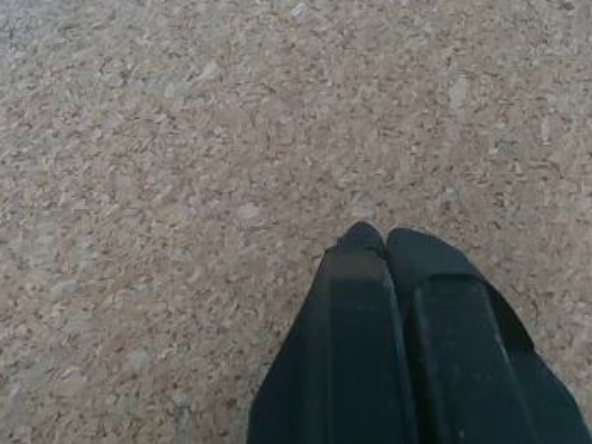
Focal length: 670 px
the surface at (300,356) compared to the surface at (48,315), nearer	the surface at (300,356)
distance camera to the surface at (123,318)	104 millimetres
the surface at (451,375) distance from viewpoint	64 millimetres
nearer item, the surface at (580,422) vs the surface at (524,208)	the surface at (580,422)
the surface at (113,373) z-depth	99 millimetres
